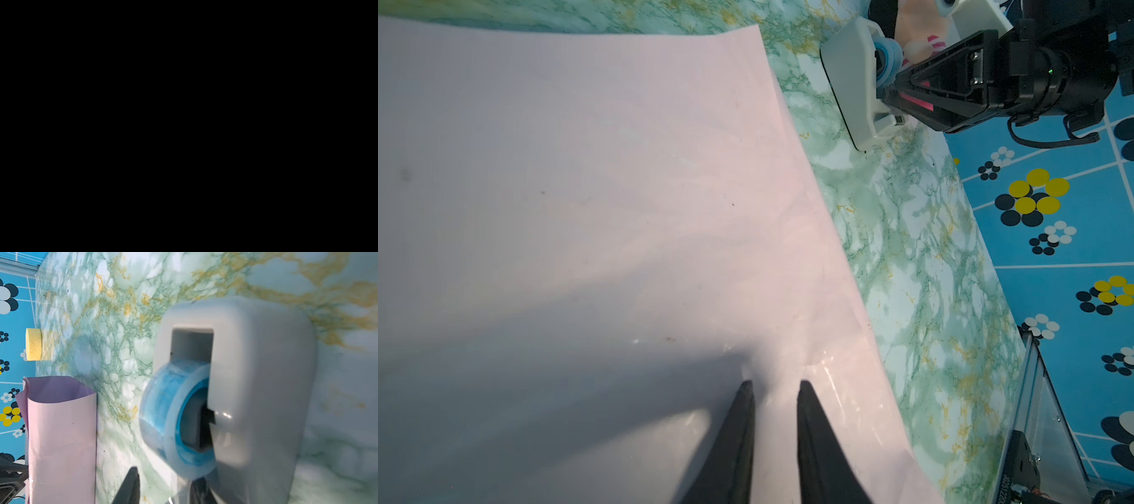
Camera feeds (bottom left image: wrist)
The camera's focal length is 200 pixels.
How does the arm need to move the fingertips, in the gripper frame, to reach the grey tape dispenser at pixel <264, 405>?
1.4 inches right, 1.7 inches up and 0.2 inches back from the fingertips.
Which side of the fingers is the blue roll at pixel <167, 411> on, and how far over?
0.1 inches right to line up with the blue roll at pixel <167, 411>.
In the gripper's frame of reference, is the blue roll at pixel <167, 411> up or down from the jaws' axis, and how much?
Nudge it 1.6 inches up.
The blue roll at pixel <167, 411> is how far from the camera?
I'd say 2.9 inches.
